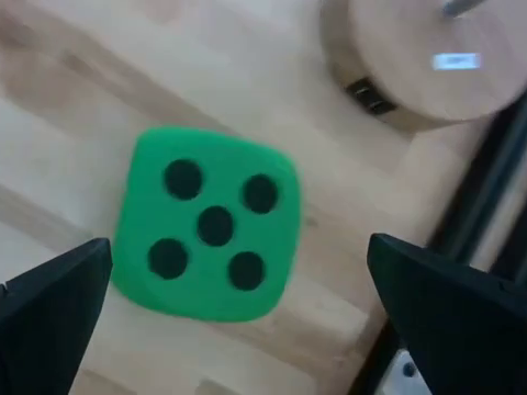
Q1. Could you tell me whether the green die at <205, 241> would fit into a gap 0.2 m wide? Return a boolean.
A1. true

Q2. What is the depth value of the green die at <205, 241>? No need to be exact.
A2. Somewhere near 15 cm.

